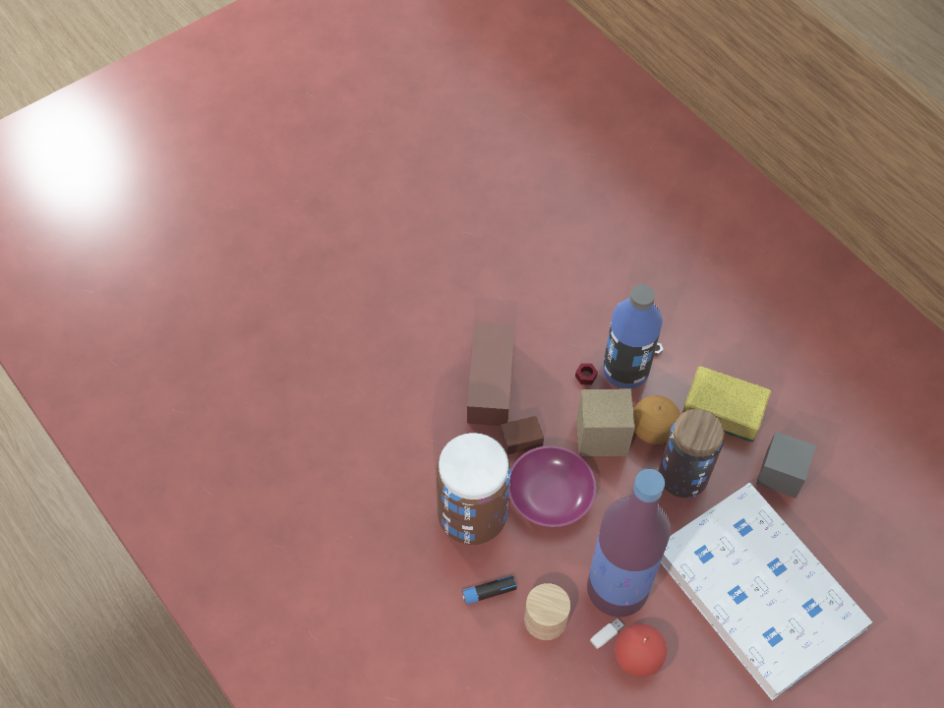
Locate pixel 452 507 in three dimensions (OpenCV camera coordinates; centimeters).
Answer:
(-2.3, 18.2, 148.4)

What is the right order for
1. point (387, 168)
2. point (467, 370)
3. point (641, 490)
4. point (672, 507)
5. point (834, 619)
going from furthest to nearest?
1. point (387, 168)
2. point (467, 370)
3. point (672, 507)
4. point (834, 619)
5. point (641, 490)

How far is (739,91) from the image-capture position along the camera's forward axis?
1.821 meters

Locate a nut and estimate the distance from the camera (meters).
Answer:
(586, 369), 1.696 meters

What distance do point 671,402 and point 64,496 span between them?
4.227 ft

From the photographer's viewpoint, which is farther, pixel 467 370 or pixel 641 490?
pixel 467 370

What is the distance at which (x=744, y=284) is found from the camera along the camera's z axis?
177.7 cm

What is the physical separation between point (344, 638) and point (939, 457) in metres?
0.802

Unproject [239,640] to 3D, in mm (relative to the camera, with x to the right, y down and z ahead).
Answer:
(-279, 343, 1502)

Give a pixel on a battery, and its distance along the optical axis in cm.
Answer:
(489, 589), 152.0 cm

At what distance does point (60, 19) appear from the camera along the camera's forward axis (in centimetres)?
301.4

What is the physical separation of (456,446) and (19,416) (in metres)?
1.308

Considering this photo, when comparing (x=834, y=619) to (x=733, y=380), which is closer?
(x=834, y=619)

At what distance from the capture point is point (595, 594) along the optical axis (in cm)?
150.4

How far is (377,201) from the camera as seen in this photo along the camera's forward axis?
184.8 centimetres

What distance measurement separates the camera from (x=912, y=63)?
2.967 metres

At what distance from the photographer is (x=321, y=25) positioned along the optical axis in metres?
2.032

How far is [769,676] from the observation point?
145.8 centimetres

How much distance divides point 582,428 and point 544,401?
10.7cm
